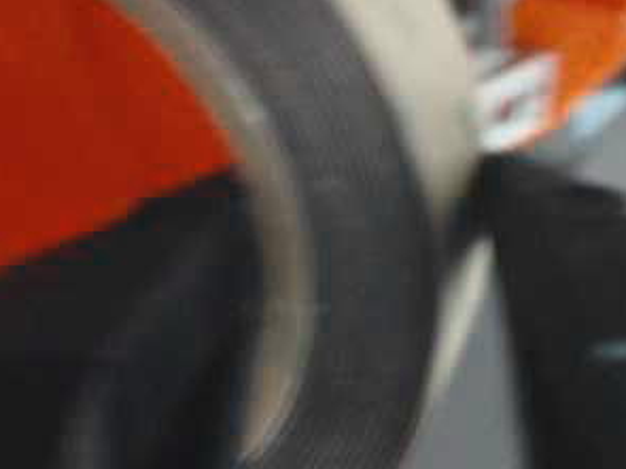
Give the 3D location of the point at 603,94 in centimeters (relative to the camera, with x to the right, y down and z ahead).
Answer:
(16.3, -7.8, 74.6)

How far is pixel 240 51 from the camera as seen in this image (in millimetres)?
128

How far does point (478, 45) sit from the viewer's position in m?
0.247

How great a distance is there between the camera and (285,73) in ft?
0.422

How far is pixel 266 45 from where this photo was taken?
0.128 metres

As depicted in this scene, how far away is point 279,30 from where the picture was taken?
128mm

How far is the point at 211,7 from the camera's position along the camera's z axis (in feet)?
0.417

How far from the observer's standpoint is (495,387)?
0.711 meters

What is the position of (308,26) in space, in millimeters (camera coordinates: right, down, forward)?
(0, -20, 127)

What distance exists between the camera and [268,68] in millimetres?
129
